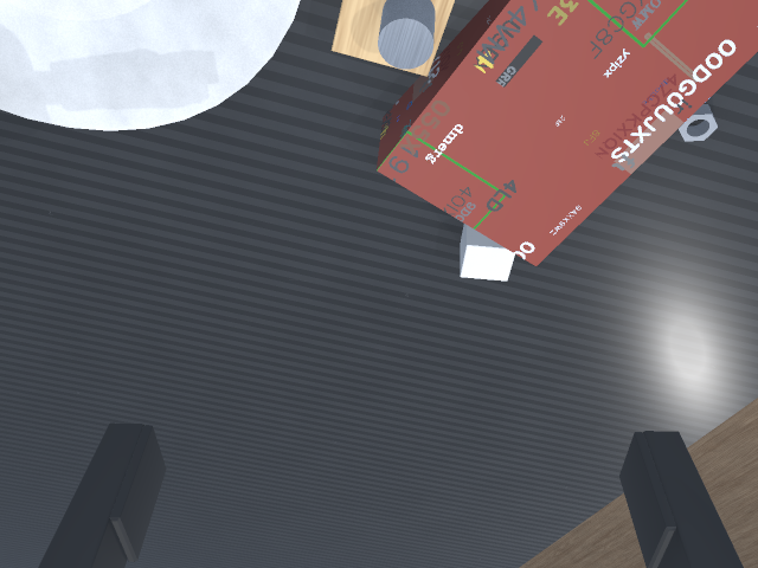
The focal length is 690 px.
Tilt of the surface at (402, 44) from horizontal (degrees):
0
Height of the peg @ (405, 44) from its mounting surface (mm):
23
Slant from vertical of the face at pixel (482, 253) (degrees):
90
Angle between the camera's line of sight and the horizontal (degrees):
40
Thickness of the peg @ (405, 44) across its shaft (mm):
22
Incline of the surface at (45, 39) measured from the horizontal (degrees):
18
